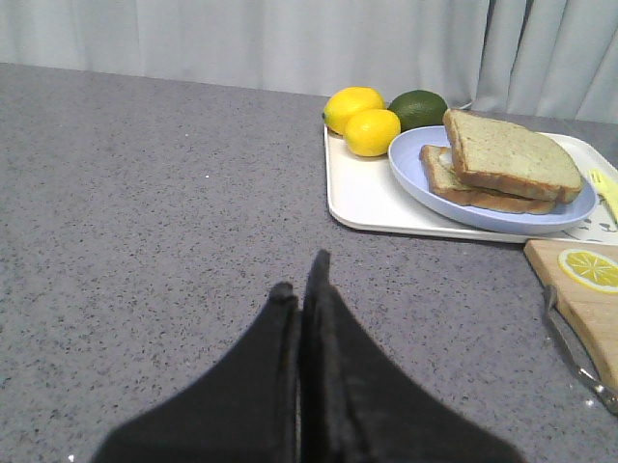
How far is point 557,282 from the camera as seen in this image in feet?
1.342

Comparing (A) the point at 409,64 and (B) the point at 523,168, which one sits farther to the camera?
(A) the point at 409,64

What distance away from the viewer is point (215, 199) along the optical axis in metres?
0.490

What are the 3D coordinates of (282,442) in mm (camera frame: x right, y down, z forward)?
(-4, 30, 62)

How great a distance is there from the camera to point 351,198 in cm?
51.4

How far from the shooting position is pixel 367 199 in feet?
1.691

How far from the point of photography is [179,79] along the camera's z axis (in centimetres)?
74.8

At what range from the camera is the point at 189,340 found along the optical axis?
33.9 centimetres

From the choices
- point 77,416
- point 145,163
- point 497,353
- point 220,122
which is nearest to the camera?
point 77,416

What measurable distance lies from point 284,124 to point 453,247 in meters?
0.304

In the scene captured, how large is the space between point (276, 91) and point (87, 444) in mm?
592

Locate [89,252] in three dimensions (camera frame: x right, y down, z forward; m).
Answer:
(-0.187, 0.036, 0.405)

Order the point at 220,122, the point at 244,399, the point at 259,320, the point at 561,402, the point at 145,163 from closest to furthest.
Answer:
1. the point at 244,399
2. the point at 259,320
3. the point at 561,402
4. the point at 145,163
5. the point at 220,122

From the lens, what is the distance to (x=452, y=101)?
0.779 metres

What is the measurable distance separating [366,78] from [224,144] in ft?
0.929

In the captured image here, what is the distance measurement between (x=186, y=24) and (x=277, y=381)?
2.337 feet

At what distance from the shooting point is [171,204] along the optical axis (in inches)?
18.72

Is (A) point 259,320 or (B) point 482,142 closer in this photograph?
(A) point 259,320

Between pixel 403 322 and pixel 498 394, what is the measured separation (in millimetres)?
82

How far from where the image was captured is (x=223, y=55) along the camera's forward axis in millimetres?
727

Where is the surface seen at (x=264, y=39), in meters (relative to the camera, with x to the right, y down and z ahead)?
(-0.069, -0.257, 0.714)

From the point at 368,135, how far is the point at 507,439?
1.174 ft

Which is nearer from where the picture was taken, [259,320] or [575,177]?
[259,320]
